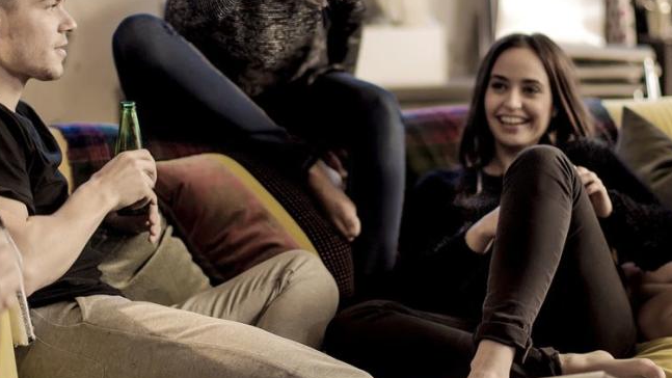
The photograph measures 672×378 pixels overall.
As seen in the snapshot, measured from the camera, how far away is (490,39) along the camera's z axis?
6.33 m

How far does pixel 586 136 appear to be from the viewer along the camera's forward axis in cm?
258

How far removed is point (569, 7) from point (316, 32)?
3.43m

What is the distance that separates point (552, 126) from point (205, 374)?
39.8 inches

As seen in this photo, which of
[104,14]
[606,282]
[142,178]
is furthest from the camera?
[104,14]

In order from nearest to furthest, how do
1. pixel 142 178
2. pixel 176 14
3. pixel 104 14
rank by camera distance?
1. pixel 142 178
2. pixel 176 14
3. pixel 104 14

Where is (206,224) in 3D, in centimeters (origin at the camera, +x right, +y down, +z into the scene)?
(-24, 7, 252)

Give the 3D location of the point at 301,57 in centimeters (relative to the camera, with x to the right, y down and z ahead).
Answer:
(-7, -27, 279)

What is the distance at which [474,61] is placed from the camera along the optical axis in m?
6.61

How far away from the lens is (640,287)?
2577mm

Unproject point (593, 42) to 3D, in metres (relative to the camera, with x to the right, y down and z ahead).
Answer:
(1.15, -0.66, 6.06)

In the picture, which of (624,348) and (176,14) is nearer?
(624,348)

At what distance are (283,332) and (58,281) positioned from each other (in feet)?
1.42

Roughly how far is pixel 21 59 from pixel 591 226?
0.96 m

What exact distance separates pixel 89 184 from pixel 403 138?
3.23 ft

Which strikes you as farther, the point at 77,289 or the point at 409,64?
the point at 409,64

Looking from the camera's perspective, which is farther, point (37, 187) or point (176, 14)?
point (176, 14)

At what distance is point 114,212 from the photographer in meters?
2.24

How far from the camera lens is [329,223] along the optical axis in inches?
105

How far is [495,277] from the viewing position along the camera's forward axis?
2.01 meters

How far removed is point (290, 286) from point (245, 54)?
59cm

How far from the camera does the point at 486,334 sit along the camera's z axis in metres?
1.94

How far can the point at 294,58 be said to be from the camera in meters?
2.78
